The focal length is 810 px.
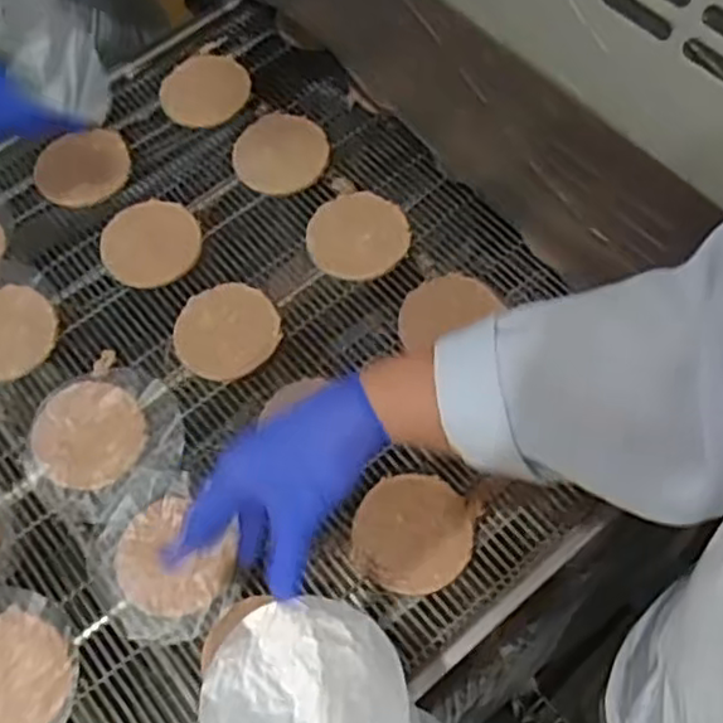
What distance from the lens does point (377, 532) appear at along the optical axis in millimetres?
569

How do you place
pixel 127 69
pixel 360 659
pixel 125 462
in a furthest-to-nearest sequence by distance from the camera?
pixel 127 69 → pixel 125 462 → pixel 360 659

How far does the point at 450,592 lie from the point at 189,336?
0.297 meters

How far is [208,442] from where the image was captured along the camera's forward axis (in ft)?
2.071

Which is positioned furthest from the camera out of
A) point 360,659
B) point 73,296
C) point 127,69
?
point 127,69

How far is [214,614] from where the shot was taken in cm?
56.6

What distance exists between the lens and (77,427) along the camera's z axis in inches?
25.47

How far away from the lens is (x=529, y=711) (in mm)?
795

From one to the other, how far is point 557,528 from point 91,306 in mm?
431

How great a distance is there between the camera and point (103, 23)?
3.063ft

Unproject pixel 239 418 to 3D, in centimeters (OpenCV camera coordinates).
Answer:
(-9.5, 4.6, 64.5)

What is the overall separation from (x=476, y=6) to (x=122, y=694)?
0.508 m

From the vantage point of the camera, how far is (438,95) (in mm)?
615

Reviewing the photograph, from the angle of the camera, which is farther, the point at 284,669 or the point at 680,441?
the point at 284,669

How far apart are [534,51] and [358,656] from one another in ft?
1.236

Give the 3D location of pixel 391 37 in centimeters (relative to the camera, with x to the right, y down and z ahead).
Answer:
(2.3, -24.0, 61.9)

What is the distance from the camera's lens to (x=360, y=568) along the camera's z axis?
56.3 centimetres

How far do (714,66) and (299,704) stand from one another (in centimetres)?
42.3

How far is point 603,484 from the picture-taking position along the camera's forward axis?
0.428m

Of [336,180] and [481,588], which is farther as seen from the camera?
[336,180]

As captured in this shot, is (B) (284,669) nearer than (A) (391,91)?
Yes

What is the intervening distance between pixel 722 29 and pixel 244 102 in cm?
48.1

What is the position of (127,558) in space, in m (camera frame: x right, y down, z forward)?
(-0.168, 0.142, 0.589)
